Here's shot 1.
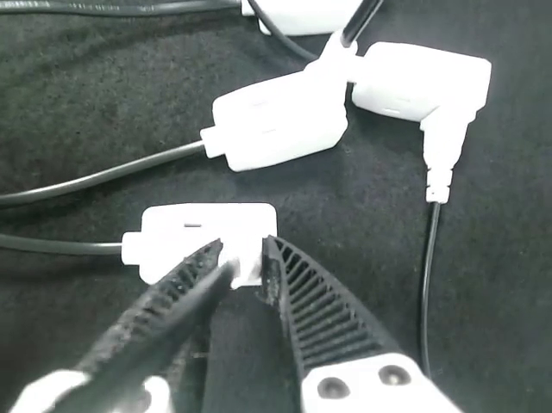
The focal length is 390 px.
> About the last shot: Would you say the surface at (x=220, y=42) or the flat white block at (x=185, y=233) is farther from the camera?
the surface at (x=220, y=42)
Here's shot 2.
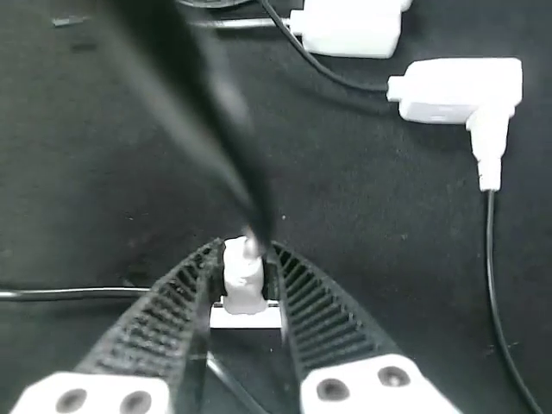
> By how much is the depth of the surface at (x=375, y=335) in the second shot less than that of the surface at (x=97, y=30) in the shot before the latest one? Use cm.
7.6 centimetres
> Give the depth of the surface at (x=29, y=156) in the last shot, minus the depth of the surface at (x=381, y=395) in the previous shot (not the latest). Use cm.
13.7 centimetres
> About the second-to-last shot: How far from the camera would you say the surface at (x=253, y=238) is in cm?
12.9 centimetres
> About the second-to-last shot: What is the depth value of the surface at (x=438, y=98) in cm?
15.3 centimetres
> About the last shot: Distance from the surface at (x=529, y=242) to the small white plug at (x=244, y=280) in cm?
13.8 centimetres
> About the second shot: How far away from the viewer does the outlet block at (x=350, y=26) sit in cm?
19.8 centimetres
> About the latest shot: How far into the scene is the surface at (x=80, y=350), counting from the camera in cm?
17.8 centimetres
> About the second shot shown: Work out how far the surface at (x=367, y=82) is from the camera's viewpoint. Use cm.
20.8 centimetres
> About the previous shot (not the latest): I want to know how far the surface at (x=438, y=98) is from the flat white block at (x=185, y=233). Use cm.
10.9 centimetres
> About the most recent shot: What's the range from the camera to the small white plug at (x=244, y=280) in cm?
12.1 centimetres
